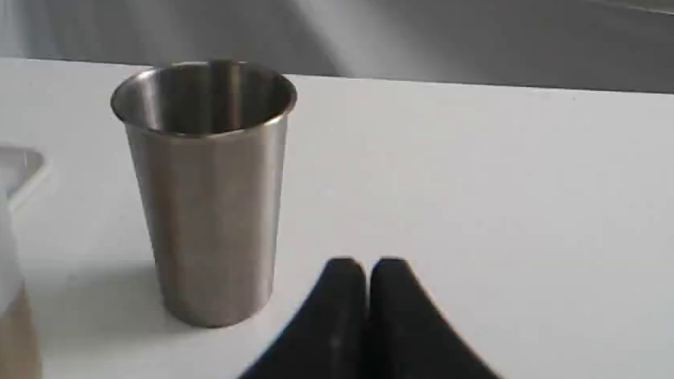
**Question:** What is the depth value of the spot at pixel (656, 158)?
**Answer:** Maybe 61.1cm.

**Question:** Compared with the spot at pixel (318, 257), is the spot at pixel (114, 325) farther from the camera? Reply YES or NO.
**Answer:** NO

**Question:** So how far away from us is the cup at (206, 193) in this picture?
**Answer:** I'd say 33.9cm.

